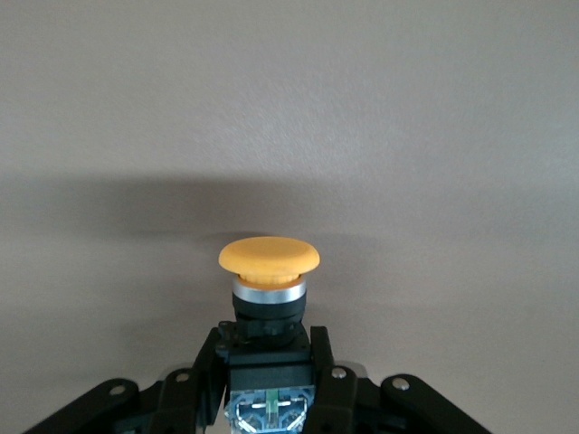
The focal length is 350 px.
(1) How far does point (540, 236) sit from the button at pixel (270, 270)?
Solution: 16.5 centimetres
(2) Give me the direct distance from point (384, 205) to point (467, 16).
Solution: I get 10.5 centimetres.
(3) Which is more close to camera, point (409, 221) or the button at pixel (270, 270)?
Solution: It's the button at pixel (270, 270).
